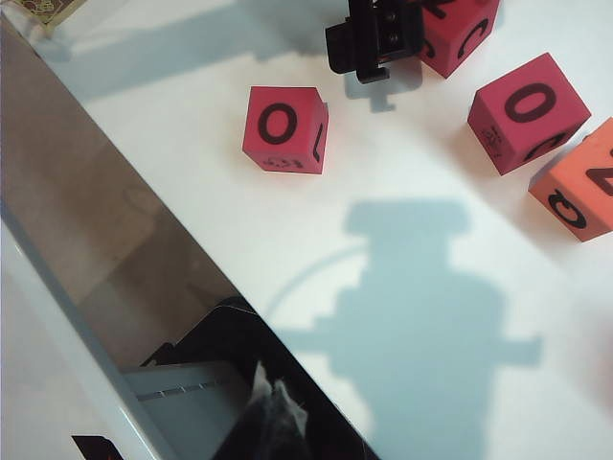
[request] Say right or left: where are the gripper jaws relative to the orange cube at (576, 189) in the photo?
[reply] left
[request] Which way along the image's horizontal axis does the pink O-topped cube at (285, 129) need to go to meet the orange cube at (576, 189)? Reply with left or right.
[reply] right
